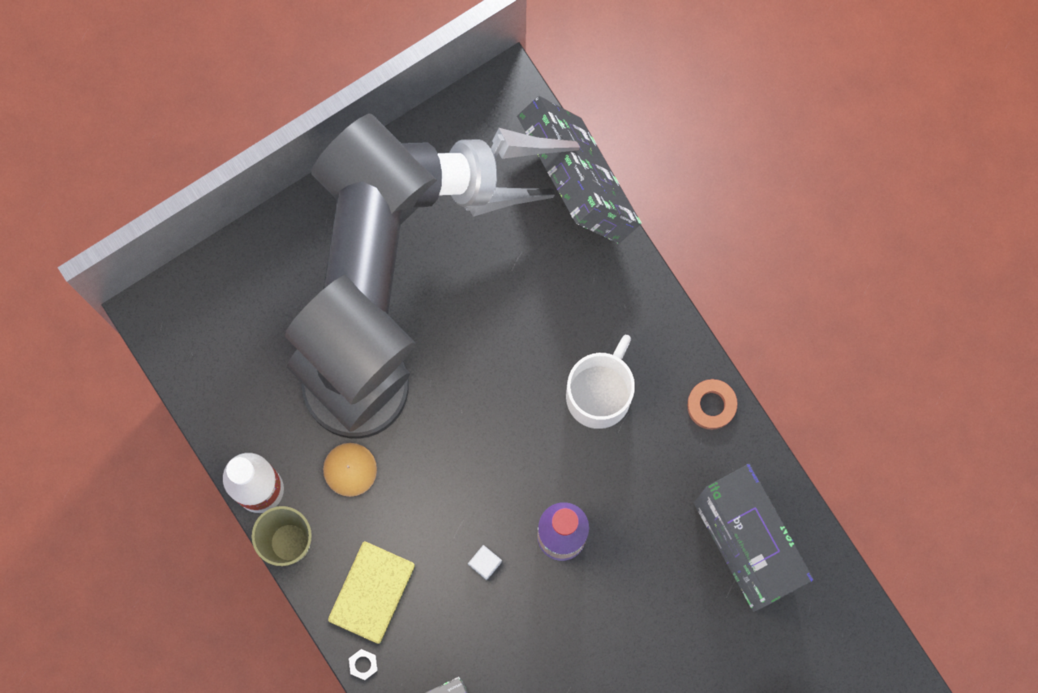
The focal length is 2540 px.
Please report the distance between the lens and the bottle near column 253, row 483. Use feet. Format: JSON
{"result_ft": 9.8}
Report the point-to-point distance between the box near column 752, row 538 and the nut near column 353, row 661. Use feet. Format: JSON
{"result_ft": 1.7}
How much distance separates the camera from the spot at pixel column 66, row 598? Use feet. Format: JSON
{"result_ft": 13.1}
For the spot at pixel column 327, row 400 and the spot at pixel column 72, row 430, whose distance to the camera is larger? Format: JSON
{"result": "spot at pixel column 72, row 430"}
